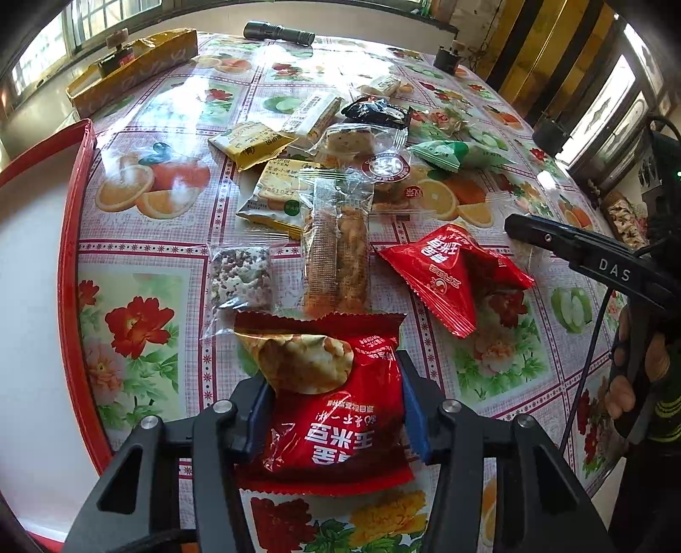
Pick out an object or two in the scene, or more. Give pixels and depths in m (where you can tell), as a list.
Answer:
- red-rimmed white tray (70, 247)
- flashlight (279, 32)
- red snack bag (336, 425): 0.082 m
- yellow box (131, 68)
- long clear bar (336, 255)

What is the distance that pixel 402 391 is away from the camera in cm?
9.3

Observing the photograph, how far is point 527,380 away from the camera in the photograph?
13.1 cm

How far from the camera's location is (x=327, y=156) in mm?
164

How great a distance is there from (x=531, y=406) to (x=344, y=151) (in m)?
0.213

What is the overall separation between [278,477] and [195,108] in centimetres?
27.4

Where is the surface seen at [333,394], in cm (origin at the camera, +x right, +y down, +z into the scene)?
(-0.2, 3.8, 8.8)

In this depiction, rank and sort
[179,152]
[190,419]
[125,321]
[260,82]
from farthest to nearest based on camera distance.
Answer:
1. [260,82]
2. [179,152]
3. [125,321]
4. [190,419]

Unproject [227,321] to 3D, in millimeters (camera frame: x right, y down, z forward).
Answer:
(-54, 16, 120)

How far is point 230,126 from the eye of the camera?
0.580ft

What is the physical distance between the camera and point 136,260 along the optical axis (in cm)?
11.2

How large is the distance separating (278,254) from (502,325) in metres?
0.147

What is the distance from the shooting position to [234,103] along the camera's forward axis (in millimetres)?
193

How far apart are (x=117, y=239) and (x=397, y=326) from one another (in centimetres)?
15.9

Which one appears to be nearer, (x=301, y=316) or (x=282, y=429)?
(x=282, y=429)

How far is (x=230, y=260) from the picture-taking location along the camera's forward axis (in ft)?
0.384

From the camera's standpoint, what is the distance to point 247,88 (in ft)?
0.689

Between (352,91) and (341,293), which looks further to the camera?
(352,91)
